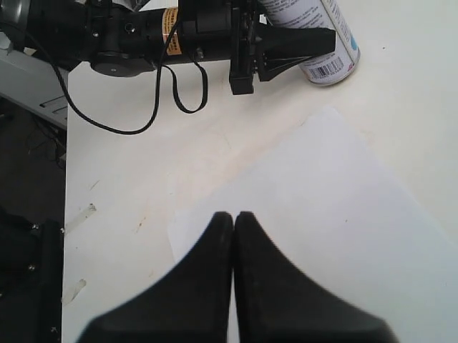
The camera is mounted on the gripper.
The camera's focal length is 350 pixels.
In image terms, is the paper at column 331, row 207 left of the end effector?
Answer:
No.
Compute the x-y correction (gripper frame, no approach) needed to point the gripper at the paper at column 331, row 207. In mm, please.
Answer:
The gripper should go 90 mm right and 76 mm down.
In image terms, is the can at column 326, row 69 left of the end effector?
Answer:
No.
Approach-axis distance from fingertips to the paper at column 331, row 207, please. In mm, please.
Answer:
Something like 172 mm.
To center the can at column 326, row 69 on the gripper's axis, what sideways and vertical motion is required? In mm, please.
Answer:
To center the can at column 326, row 69 on the tool axis, the gripper moves 100 mm right and 32 mm up.
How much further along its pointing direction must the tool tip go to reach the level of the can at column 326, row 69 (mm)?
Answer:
262 mm from the fingertips.
